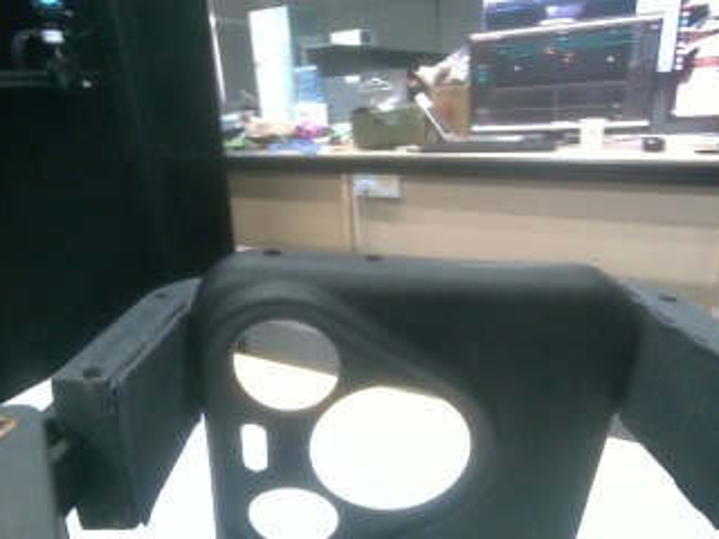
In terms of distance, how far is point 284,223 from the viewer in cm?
196.3

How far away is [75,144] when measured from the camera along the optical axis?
1.37 metres

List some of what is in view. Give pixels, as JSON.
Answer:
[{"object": "black phone case", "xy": [396, 394]}]

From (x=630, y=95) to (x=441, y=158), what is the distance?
77.9cm

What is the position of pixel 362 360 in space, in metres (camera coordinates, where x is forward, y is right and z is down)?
(0.079, 0.001, 0.015)

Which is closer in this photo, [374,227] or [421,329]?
[421,329]

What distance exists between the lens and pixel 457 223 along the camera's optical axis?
5.447 ft

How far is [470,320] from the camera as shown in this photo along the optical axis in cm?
7.9

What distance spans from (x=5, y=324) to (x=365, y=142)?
1211 millimetres

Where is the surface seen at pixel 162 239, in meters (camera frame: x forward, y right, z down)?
(1.531, -0.616, -0.095)

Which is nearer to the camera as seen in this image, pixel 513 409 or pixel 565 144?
pixel 513 409

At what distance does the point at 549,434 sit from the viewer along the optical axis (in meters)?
0.09

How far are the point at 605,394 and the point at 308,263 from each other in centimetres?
5.5

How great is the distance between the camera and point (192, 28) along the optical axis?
4.306ft

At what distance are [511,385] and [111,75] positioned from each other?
1605mm

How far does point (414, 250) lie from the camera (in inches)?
69.62

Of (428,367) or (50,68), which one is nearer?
(428,367)

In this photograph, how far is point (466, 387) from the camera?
3.21 inches
